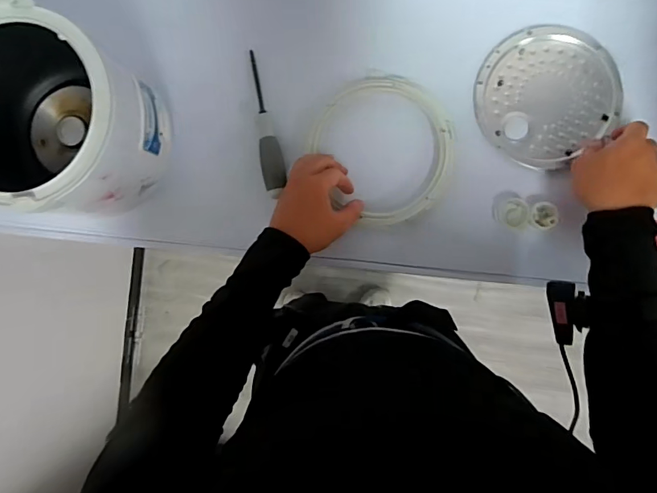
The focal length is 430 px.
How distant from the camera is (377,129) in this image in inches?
23.18

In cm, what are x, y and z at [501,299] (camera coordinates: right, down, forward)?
(60.1, 18.5, 150.9)

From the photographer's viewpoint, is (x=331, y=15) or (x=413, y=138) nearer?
(x=413, y=138)

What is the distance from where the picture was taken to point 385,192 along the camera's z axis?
0.602m

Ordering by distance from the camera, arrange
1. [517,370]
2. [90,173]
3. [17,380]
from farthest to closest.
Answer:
1. [517,370]
2. [17,380]
3. [90,173]

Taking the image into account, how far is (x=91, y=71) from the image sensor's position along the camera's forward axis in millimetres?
441

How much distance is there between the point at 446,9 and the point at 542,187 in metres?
0.359

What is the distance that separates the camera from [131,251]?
5.004ft

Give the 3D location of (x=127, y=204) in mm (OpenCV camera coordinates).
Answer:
(-265, -56, 573)

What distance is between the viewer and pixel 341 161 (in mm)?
604

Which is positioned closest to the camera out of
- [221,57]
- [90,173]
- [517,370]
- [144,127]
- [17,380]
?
[90,173]

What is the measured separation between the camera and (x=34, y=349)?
1.088 meters

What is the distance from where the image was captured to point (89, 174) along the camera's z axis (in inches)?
18.16

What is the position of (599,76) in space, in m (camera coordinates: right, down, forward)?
(0.359, -0.225, 0.575)

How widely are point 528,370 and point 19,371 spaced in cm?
147.3

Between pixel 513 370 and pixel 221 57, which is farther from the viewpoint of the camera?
pixel 513 370

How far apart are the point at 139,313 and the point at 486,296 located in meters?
1.296

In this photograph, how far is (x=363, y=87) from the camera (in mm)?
580

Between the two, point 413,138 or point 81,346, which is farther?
point 81,346

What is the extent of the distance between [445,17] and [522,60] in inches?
7.96

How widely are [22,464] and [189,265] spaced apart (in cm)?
77.5

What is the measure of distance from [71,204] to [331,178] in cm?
29.9

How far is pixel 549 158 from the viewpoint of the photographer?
0.584m
